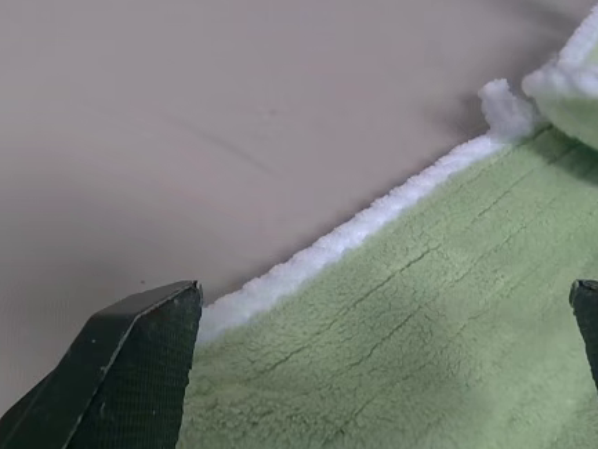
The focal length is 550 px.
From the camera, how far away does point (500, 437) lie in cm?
13.4

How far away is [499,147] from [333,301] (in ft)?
0.33

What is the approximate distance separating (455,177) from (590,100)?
0.05 m

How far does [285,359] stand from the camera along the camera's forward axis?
0.13 meters

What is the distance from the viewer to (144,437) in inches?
2.92

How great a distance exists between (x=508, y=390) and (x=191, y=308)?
9.2 cm

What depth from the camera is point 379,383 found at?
0.13 metres

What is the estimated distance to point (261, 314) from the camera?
14.1 centimetres

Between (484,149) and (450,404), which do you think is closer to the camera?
(450,404)

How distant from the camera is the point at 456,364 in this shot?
142mm

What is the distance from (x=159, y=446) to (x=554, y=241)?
14.6 cm

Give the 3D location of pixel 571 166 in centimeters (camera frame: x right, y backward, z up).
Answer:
(10.2, -20.0, 2.2)

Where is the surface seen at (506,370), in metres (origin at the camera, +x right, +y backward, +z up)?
(0.057, -0.144, -0.040)

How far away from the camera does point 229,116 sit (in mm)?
214

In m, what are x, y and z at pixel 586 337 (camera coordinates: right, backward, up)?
(0.054, -0.097, -0.021)

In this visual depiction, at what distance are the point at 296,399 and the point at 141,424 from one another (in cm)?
5.7

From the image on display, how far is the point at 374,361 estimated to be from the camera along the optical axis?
138 millimetres

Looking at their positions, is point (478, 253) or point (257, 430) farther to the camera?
point (478, 253)

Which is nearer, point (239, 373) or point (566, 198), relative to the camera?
point (239, 373)

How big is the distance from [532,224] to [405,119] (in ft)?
0.24

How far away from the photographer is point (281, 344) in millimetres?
136
